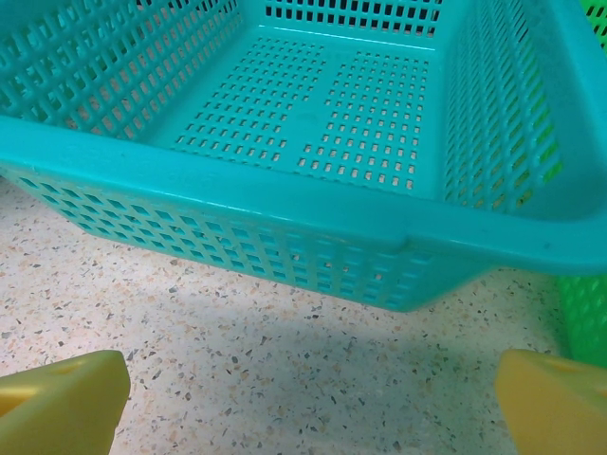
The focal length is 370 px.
Comparing pixel (166, 174) and pixel (449, 402), the smaller distance from the camera belongs to pixel (166, 174).
The z-distance from the camera to pixel (372, 98) is 300mm.
From the camera's viewpoint, the closer of pixel (249, 320) and pixel (128, 208) is pixel (128, 208).
The straight-line distance between pixel (449, 402) and pixel (166, 174) is 148mm.
